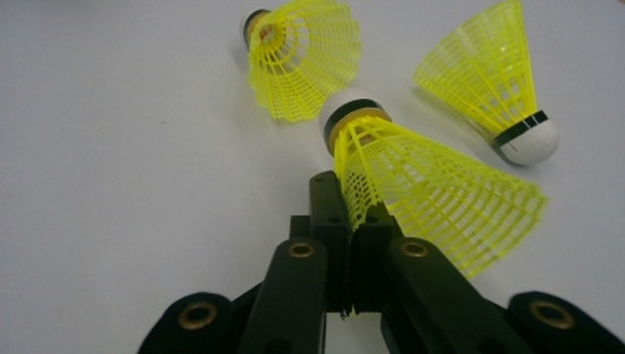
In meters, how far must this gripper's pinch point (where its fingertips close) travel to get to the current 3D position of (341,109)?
0.034

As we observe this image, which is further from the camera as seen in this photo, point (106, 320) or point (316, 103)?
point (316, 103)

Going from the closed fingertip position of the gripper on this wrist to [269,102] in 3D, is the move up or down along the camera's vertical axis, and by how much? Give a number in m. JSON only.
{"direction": "up", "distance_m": 0.047}

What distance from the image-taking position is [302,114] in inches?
7.29

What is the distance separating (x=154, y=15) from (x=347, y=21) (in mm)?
149

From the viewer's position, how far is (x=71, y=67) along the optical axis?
0.192 meters

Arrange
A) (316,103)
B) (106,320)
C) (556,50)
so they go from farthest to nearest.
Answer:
(556,50) > (316,103) > (106,320)

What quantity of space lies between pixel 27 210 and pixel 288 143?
12.3cm

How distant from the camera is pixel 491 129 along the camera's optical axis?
180 mm

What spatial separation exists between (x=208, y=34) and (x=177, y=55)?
1.15 inches

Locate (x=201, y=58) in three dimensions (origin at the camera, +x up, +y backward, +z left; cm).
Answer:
(7.7, -20.7, 7.2)

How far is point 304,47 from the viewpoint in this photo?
19.6 cm

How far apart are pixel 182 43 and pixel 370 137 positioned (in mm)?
169

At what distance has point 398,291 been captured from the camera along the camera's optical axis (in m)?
0.064

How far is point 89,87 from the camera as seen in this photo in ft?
0.604

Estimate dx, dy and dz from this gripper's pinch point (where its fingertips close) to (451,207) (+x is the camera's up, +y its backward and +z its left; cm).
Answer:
(-0.4, -0.2, -4.1)

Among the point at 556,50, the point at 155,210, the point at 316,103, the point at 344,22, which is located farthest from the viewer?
the point at 556,50

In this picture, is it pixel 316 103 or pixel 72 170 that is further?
pixel 316 103

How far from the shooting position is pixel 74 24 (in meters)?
0.214

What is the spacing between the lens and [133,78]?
0.191 m

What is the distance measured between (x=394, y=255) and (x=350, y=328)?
73 millimetres

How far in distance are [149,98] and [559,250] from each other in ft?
0.757

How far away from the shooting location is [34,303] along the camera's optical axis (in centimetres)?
12.2

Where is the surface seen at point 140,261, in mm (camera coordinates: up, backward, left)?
(-36, -134, 72)

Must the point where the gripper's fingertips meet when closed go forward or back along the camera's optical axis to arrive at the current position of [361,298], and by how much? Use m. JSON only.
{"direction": "back", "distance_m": 0.035}

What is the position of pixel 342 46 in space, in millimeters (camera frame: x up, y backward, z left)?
(72, -177, -17)

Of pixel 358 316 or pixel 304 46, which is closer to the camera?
pixel 358 316
